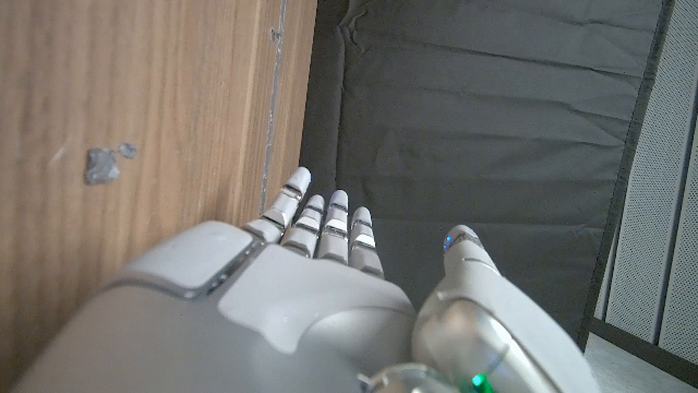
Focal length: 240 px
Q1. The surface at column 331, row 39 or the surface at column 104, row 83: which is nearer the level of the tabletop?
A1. The surface at column 104, row 83.

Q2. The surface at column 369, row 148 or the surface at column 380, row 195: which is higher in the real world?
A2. The surface at column 380, row 195.

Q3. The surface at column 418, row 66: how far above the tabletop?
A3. ~242 millimetres.

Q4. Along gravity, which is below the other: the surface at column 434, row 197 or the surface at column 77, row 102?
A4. The surface at column 77, row 102.

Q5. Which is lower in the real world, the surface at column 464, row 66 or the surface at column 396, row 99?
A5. The surface at column 396, row 99.

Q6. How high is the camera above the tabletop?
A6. ~84 millimetres.

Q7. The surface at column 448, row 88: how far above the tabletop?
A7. ~320 millimetres.

